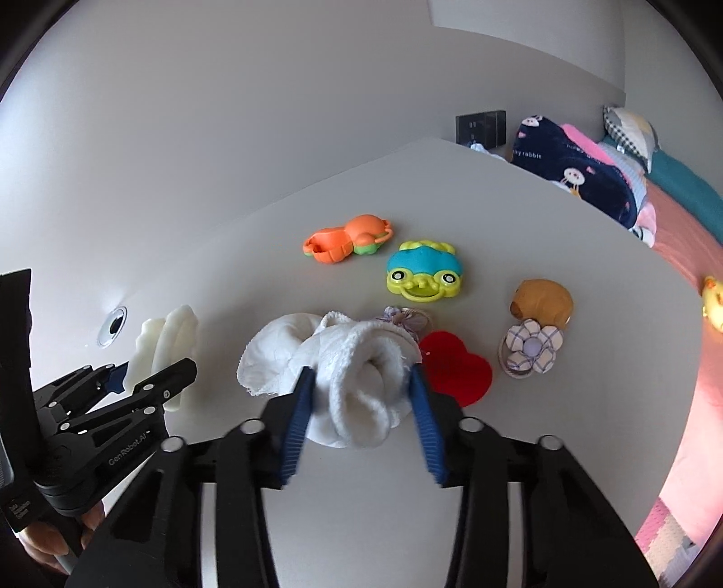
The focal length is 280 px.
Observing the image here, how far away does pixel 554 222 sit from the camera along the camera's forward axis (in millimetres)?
237

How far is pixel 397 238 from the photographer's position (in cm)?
25.0

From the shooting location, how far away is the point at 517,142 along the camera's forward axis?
446mm

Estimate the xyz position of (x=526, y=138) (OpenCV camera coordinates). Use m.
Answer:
(0.340, -0.343, 0.422)

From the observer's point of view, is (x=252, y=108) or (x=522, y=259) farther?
(x=252, y=108)

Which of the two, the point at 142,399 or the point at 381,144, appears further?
the point at 381,144

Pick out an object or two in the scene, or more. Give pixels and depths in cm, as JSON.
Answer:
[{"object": "orange crab toy", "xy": [348, 239], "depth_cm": 22.4}, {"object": "bunched white washcloth", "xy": [356, 385], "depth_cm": 10.5}, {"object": "white table", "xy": [564, 217], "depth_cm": 24.0}, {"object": "blue-green frog toy", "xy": [424, 270], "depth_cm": 18.3}]

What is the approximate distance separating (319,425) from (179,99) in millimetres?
333

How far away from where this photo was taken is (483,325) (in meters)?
0.179

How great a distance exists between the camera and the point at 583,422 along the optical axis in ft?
0.396

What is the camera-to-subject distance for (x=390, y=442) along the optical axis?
0.466 feet

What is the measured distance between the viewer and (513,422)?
5.30 inches

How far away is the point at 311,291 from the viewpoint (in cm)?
22.4

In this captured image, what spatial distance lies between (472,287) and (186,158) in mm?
325

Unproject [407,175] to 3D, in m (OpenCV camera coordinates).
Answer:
(0.060, -0.168, 0.331)

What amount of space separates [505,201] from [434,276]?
0.174m

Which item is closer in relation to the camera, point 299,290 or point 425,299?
point 425,299

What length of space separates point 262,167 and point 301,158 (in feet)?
0.175
